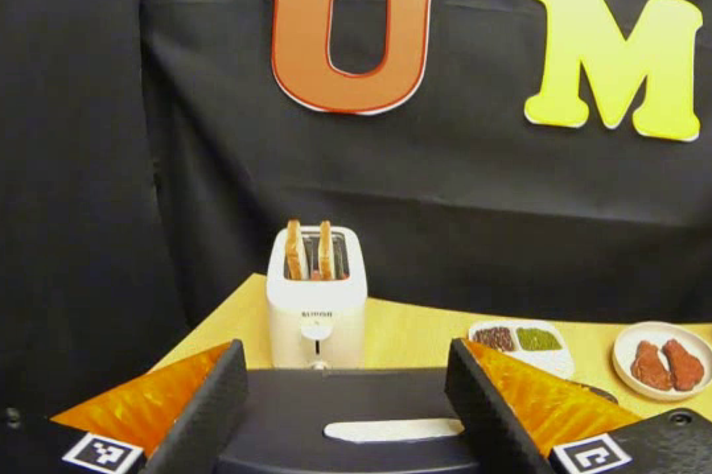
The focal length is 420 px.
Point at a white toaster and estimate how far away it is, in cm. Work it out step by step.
Position in the image: (315, 304)
Opposite edges: (268, 297), (366, 297)
Span in pixels = 366 − 268 = 98 px
Real span ≈ 11.1 cm
Depth = focal length × real span / span in pixels = 420 × 11.1 / 98 = 47.6 cm
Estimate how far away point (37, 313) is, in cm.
58.3
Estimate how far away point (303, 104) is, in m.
0.705
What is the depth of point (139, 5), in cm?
66.8
